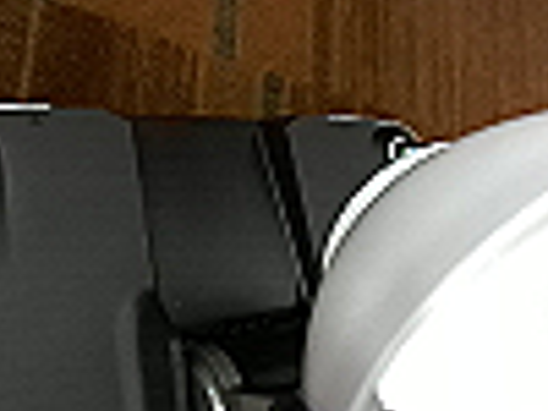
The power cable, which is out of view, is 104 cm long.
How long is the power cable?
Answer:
104 cm
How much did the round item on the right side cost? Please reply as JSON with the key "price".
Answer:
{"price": "can't tell from the photo"}
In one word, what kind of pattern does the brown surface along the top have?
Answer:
Woodgrain
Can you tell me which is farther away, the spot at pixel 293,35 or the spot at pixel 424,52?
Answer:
the spot at pixel 424,52
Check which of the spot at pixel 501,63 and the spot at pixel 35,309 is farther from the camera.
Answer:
the spot at pixel 501,63
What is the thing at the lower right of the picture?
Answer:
It's a round white object with a curved rim, like a bowl or plate.
